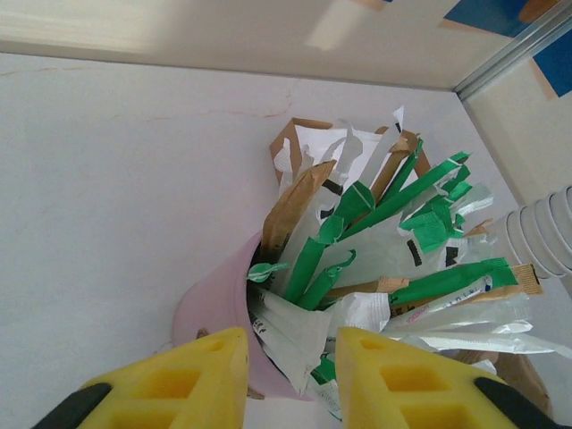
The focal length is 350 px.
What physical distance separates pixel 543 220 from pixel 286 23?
367 mm

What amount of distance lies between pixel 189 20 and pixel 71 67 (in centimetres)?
12.8

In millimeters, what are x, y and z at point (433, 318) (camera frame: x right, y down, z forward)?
(73, 52, 173)

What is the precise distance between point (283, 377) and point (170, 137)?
0.282 metres

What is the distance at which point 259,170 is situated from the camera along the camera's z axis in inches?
15.87

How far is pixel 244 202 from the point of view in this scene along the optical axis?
1.232 ft

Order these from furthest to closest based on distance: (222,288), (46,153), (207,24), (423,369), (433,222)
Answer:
(207,24)
(46,153)
(222,288)
(433,222)
(423,369)

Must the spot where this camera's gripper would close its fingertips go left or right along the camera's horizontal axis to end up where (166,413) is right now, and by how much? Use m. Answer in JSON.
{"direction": "left", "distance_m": 0.022}

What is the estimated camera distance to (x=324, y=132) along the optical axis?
1.328 feet

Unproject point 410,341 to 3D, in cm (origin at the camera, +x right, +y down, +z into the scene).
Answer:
(6.2, 6.4, 17.5)

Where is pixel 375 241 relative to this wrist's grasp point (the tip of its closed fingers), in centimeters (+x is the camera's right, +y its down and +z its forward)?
(3.3, -2.4, 4.4)

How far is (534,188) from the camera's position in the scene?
2.349 feet

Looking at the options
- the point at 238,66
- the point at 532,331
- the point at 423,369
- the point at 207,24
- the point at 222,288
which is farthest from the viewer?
the point at 532,331

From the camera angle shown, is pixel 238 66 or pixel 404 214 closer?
pixel 404 214

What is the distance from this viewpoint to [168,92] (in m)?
0.384

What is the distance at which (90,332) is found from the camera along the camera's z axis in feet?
0.858

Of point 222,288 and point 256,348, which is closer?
point 256,348

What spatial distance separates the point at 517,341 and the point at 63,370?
11.00 inches

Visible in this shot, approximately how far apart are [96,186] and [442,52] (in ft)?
1.993

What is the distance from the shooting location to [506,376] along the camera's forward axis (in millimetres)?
388

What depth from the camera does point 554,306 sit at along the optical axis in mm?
593

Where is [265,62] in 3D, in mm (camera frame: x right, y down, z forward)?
(-28, -208, 479)

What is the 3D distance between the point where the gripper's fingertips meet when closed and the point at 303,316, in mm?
40

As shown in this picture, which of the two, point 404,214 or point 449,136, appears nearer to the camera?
point 404,214

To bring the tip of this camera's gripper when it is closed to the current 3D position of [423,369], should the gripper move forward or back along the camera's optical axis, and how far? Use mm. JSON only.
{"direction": "back", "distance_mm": 24}

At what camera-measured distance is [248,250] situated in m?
0.184

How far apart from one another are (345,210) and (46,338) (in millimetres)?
236
